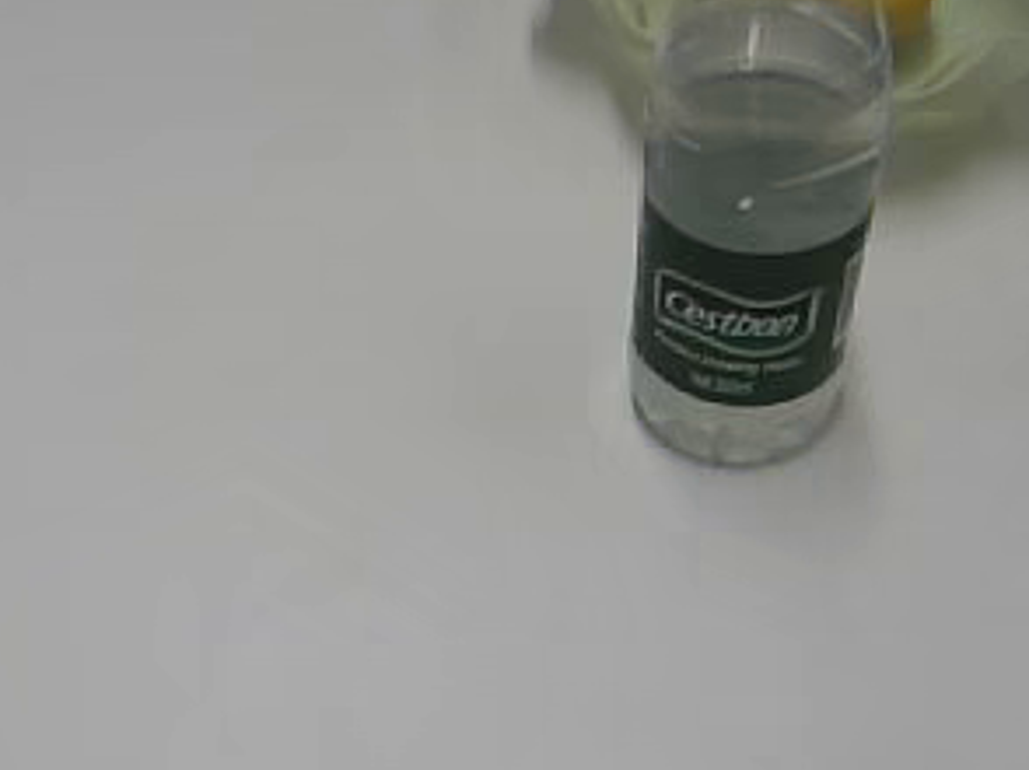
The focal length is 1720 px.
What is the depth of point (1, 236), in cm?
54.2
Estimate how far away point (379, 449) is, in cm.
48.0
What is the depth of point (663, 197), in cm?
42.3
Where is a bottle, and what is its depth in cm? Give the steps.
Pixel: (768, 106)
Edges: (648, 114), (888, 134)
Apparent span = sqrt((888 - 648)^2 + (134 - 114)^2) = 241 px
Physical span: about 5.6 cm
Depth = focal length * physical span / apparent span = 1720 * 5.6 / 241 = 40.0 cm
